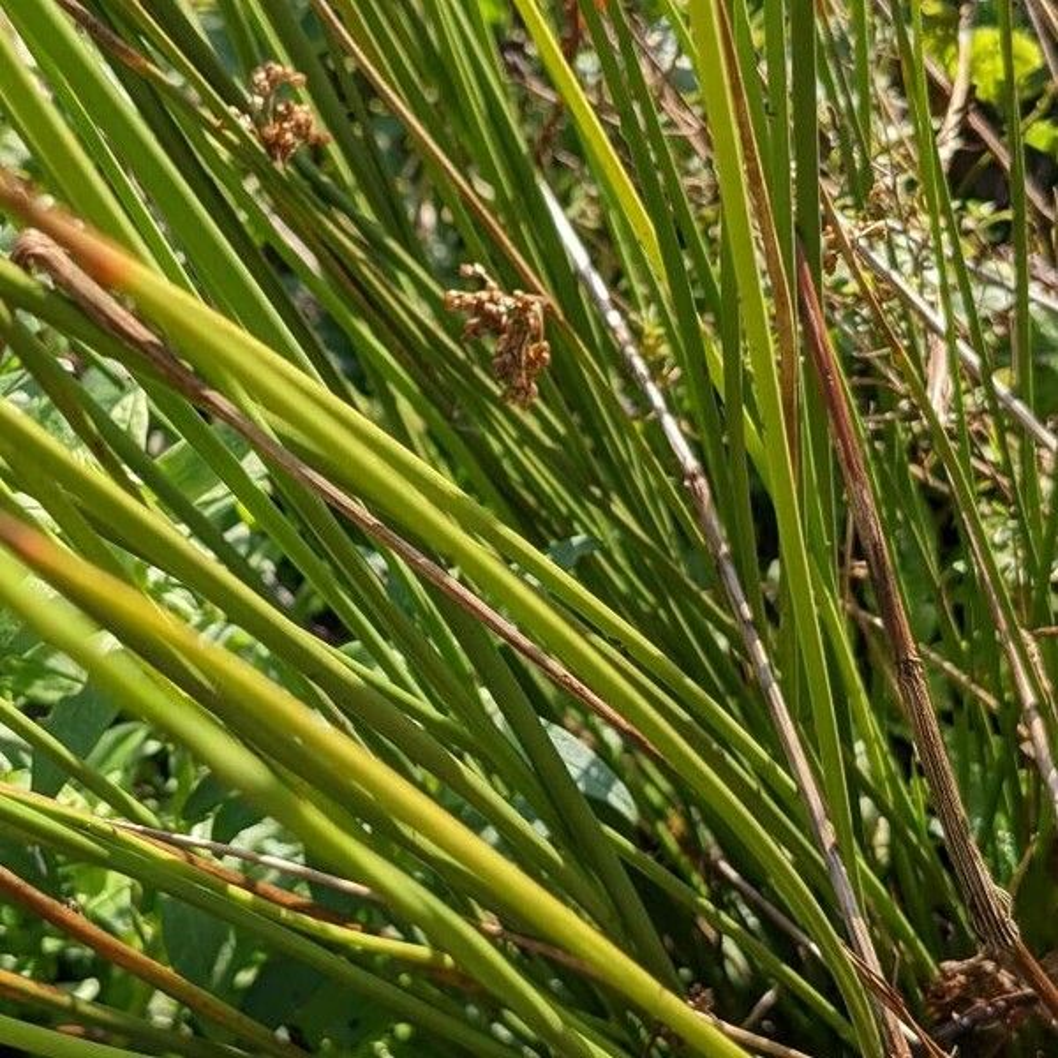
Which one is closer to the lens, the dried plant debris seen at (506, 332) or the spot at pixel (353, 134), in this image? The dried plant debris seen at (506, 332) is nearer.
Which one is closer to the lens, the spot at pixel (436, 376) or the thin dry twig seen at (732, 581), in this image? The thin dry twig seen at (732, 581) is nearer.
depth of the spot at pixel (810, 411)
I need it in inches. 21.9in, roughly.
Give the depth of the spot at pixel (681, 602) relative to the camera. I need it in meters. 0.627m.
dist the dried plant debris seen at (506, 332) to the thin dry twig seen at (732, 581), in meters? Just about 0.075m.
